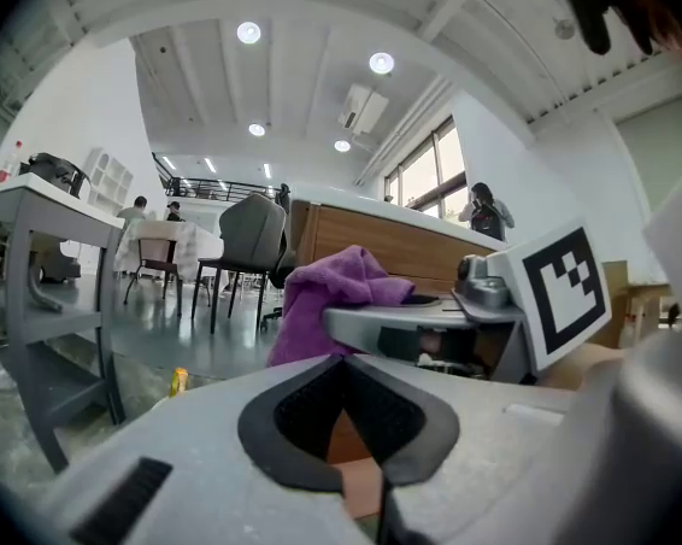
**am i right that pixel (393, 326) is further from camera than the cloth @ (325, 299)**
no

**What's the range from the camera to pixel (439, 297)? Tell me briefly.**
The camera is 143 millimeters from pixel (439, 297).

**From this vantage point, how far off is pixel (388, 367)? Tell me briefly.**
Approximately 88 millimeters.

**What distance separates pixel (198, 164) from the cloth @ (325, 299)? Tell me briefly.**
roughly 7580 millimeters

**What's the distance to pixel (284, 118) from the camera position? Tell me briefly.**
It's roughly 4336 millimeters from the lens.

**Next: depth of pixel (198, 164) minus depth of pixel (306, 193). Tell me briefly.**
Roughly 4478 millimeters farther from the camera.

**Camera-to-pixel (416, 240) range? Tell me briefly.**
That's 248 millimeters.

